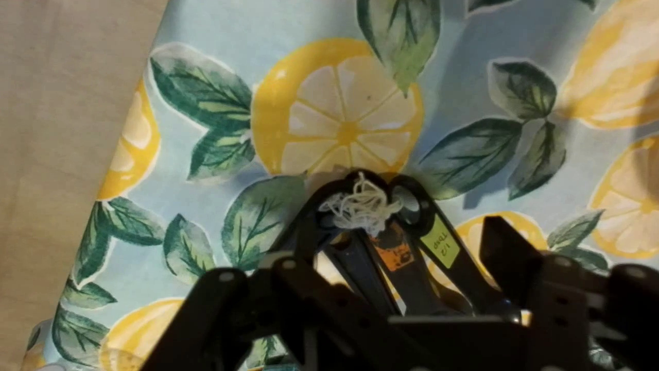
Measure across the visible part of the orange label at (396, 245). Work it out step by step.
Real size ~ 1.5 cm
Endpoints: (379, 255), (406, 240)
Size in the image = sqrt((406 - 379)**2 + (255 - 240)**2) = 31 px
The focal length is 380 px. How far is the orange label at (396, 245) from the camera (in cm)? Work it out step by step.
Depth = focal length * real size / size in the image = 380 * 1.5 / 31 = 18.4 cm
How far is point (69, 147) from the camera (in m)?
0.92
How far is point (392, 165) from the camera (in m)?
0.18
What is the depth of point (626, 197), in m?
0.20
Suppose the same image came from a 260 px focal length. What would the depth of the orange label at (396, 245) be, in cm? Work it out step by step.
Depth = focal length * real size / size in the image = 260 * 1.5 / 31 = 12.6 cm
